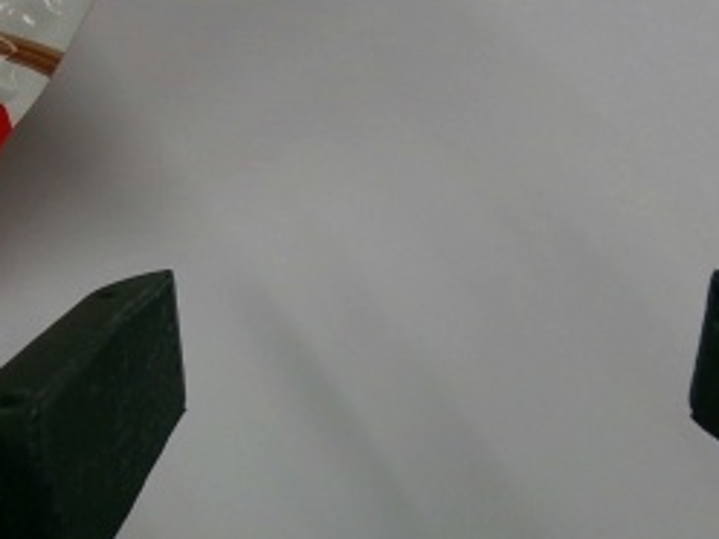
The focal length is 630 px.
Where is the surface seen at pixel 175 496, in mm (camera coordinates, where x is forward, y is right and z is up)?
(174, -50, -62)

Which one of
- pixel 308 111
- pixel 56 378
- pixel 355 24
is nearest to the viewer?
pixel 56 378

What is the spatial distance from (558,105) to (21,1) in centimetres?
20.2

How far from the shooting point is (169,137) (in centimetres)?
22.5

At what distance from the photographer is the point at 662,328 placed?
0.226 metres

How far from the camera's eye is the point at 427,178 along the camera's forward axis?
9.34 inches

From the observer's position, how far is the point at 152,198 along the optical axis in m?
0.212

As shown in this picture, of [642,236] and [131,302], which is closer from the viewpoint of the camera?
[131,302]

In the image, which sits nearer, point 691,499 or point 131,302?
point 131,302

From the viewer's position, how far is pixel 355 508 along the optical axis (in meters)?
0.180

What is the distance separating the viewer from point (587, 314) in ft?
0.731

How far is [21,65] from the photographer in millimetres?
157

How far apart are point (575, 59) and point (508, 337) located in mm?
146

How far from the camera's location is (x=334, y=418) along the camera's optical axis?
0.625 ft

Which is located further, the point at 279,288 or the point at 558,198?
the point at 558,198

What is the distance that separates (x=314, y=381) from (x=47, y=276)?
87mm

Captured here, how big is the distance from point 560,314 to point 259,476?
0.116m

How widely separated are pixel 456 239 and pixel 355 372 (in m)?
0.064

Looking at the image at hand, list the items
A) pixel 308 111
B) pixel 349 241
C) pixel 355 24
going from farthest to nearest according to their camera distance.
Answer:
pixel 355 24 → pixel 308 111 → pixel 349 241

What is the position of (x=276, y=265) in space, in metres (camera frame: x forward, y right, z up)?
(0.210, -0.027, 0.001)

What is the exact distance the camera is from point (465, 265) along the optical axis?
0.223 meters

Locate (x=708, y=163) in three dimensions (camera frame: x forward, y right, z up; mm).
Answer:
(268, 153, 46)

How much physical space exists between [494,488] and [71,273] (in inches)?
5.69
